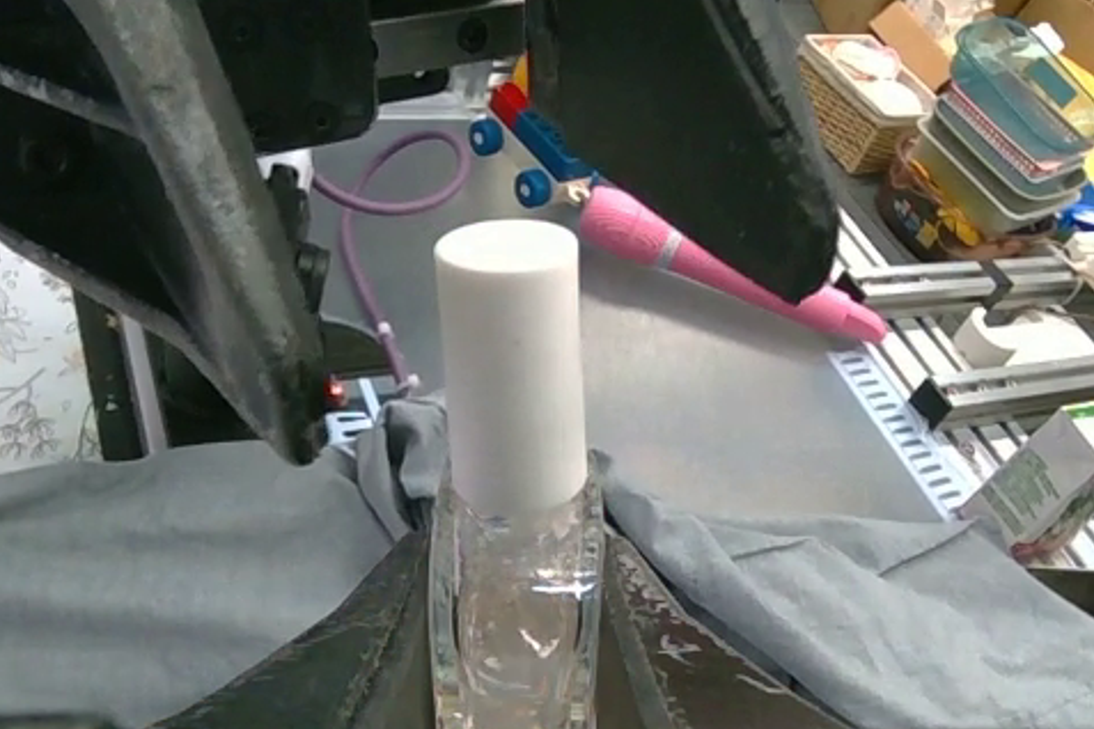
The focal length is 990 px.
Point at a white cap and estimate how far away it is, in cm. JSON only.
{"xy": [508, 262], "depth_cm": 9.9}
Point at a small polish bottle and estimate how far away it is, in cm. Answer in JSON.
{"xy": [514, 516], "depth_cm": 11.2}
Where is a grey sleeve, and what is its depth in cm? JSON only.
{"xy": [90, 585], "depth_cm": 41.1}
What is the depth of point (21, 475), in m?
0.427
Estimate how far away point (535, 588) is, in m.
0.116
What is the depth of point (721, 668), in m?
0.093
